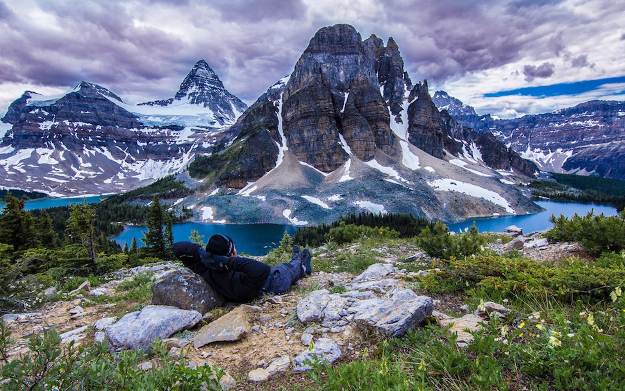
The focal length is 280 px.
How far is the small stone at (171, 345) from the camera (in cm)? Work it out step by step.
Edge pixels: (165, 347), (180, 342)
Real size ~ 21.6 cm
Apparent size = sqrt((180 - 165)**2 + (347 - 342)**2) = 16 px
Depth = focal length * real size / apparent size = 280 * 21.6 / 16 = 378.0 cm
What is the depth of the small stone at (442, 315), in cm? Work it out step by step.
Edge pixels: (433, 310), (451, 318)
Real size ~ 29.2 cm
Apparent size = sqrt((451 - 433)**2 + (318 - 310)**2) = 20 px
Depth = focal length * real size / apparent size = 280 * 29.2 / 20 = 408.8 cm
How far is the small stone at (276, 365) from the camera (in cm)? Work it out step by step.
Edge pixels: (266, 371), (290, 360)
Real size ~ 31.7 cm
Apparent size = sqrt((290 - 266)**2 + (371 - 360)**2) = 26 px
Depth = focal length * real size / apparent size = 280 * 31.7 / 26 = 341.4 cm
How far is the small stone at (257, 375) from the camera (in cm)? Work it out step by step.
Edge pixels: (247, 375), (271, 375)
Real size ~ 26.8 cm
Apparent size = 271 - 247 = 24 px
Depth = focal length * real size / apparent size = 280 * 26.8 / 24 = 312.7 cm
